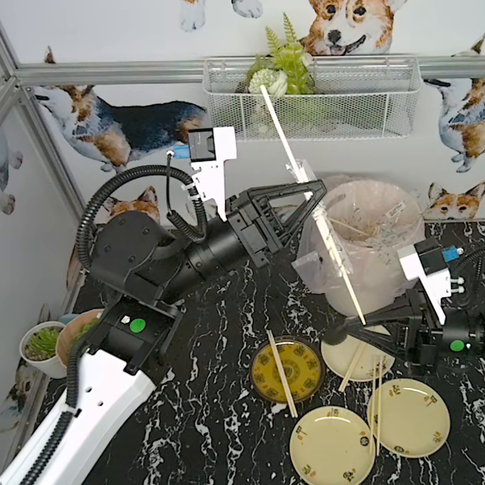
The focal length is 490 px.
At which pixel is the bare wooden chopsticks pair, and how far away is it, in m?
(289, 397), 0.920 m
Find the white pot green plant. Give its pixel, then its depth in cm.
(38, 346), 89.1 cm
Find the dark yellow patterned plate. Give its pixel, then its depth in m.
(304, 367), 0.983 m
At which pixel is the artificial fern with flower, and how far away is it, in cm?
(285, 68), 84.4 cm
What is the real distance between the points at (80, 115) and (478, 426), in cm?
102.4
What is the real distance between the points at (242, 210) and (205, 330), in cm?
63.2
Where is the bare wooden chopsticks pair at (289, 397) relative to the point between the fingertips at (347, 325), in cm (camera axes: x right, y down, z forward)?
-7.7, 17.6, 33.7
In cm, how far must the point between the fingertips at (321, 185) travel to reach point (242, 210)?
9.7
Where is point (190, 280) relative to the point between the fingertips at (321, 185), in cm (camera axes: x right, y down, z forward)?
-13.4, 10.0, -1.4
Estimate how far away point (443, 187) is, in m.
1.21
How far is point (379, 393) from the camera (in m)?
0.93
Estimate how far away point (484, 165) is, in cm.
116.0
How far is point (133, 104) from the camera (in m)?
1.02
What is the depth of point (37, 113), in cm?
99.9
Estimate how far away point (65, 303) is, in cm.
115.6
